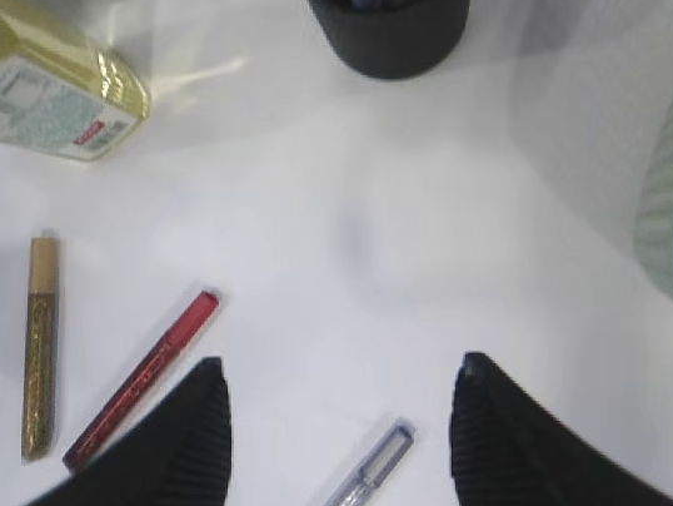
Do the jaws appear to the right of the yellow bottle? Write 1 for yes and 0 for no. 1
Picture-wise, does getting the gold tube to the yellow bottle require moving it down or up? up
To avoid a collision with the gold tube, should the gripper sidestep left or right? right
